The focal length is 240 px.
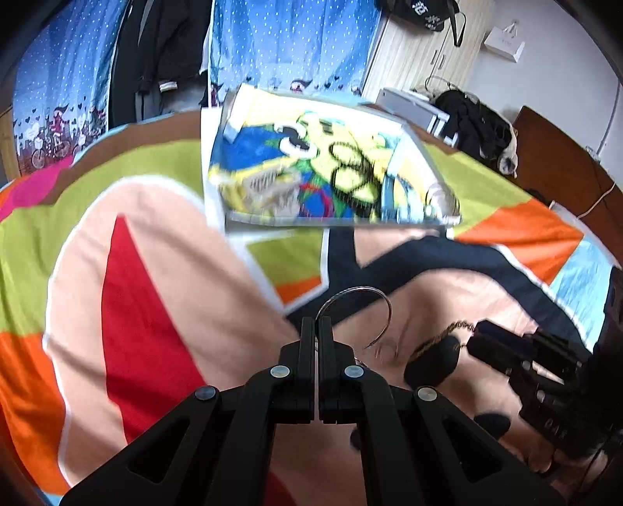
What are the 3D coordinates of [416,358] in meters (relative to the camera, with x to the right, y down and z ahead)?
(0.123, 0.115, 0.250)

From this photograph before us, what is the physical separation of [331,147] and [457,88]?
1001 mm

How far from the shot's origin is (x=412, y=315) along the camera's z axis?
0.872 feet

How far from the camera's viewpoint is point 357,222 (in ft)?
0.800

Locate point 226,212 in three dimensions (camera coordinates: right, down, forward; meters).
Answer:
(-0.075, -0.043, 0.195)

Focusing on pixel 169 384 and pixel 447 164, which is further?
pixel 447 164

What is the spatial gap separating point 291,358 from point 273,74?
0.993 metres

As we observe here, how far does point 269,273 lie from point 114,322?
16.5 cm

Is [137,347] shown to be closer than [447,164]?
Yes

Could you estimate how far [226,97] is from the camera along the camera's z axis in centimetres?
26.6

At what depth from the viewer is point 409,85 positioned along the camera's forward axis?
34.89 inches

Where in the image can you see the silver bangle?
(366, 308)

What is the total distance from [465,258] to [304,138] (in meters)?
0.307

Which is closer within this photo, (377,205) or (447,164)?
(377,205)

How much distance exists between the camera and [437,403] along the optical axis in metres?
0.060

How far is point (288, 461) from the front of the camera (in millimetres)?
147

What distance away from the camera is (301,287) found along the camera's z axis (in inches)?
9.74

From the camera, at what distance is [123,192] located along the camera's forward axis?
191 millimetres
